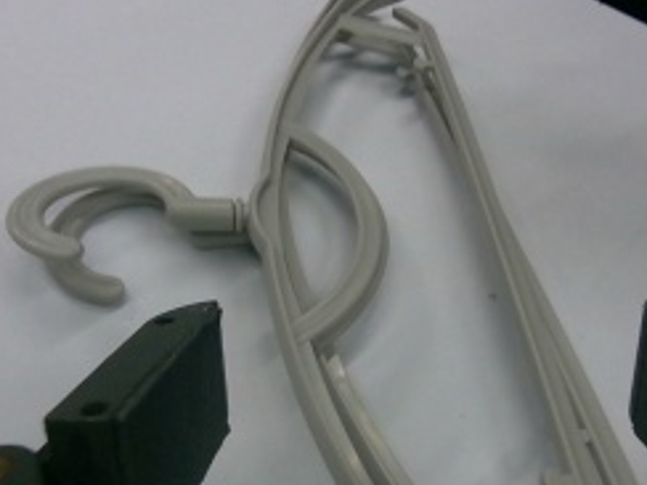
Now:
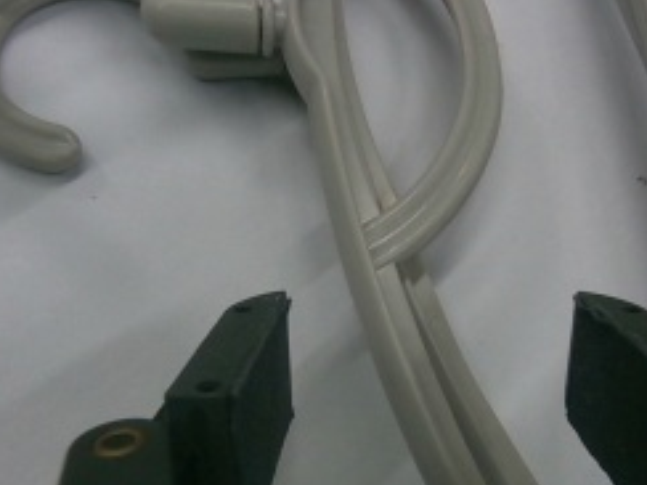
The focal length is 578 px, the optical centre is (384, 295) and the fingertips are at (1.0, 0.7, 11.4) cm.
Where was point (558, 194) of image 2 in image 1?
[432, 307]
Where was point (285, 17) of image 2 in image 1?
[248, 210]
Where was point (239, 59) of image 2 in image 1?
[222, 235]
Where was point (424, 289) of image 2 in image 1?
[335, 363]
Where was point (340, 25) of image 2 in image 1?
[285, 211]
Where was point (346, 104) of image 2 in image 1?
[283, 254]
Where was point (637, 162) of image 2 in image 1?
[488, 284]
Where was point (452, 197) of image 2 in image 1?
[352, 297]
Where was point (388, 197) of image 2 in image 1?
[310, 308]
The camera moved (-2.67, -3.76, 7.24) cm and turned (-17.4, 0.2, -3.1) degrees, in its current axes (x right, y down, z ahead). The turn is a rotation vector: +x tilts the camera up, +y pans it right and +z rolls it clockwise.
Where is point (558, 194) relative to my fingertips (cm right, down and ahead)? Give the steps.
In image 1: (432, 307)
Lens distortion: small
Without the rotation = (432, 307) rotated by (17.4, -0.2, 3.1) degrees = (436, 130)
Parallax in x = 436 − 558 = -122 px
Pixels from centre = 436 − 384 = 52 px
Depth = (focal length × move right − pixels from centre × move ahead) / parallax = (578 × (-2.67) − 52 × 7.24) / (-122) = (-1543.26 − 376.48) / (-122) = -1919.74 / (-122) = 15.7 cm
Right of the camera = (x − centre x) × depth / focal length = (558 − 384) × 15.7 / 578 = 4.7 cm
Down from the camera = (y − centre y) × depth / focal length = (194 − 295) × 15.7 / 578 = -2.7 cm
From the fingertips = (right, down, depth) − fingertips = (4.7, -2.7, 15.7) − (1.0, 0.7, 11.4) = (3.7, -3.4, 4.3) cm
Would closing now pinch that exact spot? no
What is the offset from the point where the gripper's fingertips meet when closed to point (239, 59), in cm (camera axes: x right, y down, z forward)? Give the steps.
In image 1: (222, 235)
Lens distortion: small
Without the rotation = (222, 235) rotated by (17.4, -0.2, 3.1) degrees = (215, 36)
Parallax in x = 215 − 239 = -24 px
Pixels from centre = 215 − 384 = -169 px
Depth = (focal length × move right − pixels from centre × move ahead) / parallax = (578 × (-2.67) − (-169) × 7.24) / (-24) = (-1543.26 − (-1223.56)) / (-24) = -319.7 / (-24) = 13.3 cm
Right of the camera = (x − centre x) × depth / focal length = (239 − 384) × 13.3 / 578 = -3.3 cm
Down from the camera = (y − centre y) × depth / focal length = (59 − 295) × 13.3 / 578 = -5.4 cm
From the fingertips = (right, down, depth) − fingertips = (-3.3, -5.4, 13.3) − (1.0, 0.7, 11.4) = (-4.3, -6.1, 1.9) cm
Would closing now pinch that exact spot? no
